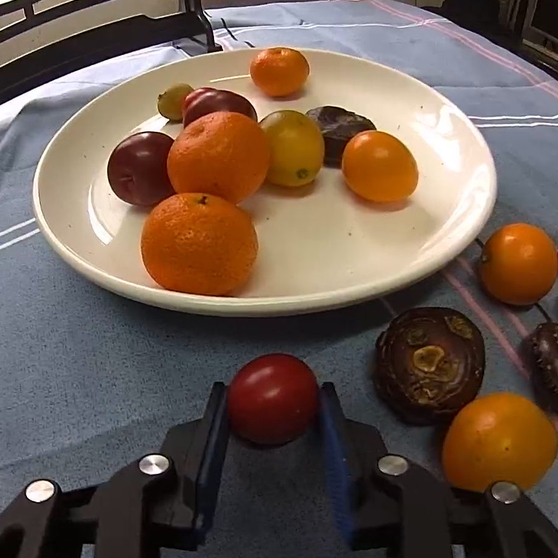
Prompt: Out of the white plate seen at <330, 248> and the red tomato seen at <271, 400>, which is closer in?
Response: The red tomato, I think.

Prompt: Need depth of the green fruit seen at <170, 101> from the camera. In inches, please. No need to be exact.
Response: Roughly 9 inches.

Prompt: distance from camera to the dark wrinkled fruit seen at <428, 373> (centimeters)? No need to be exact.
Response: Roughly 12 centimeters.

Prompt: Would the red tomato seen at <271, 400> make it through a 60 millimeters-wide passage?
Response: Yes.

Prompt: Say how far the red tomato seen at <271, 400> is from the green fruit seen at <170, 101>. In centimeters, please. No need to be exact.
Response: I'd say 21 centimeters.

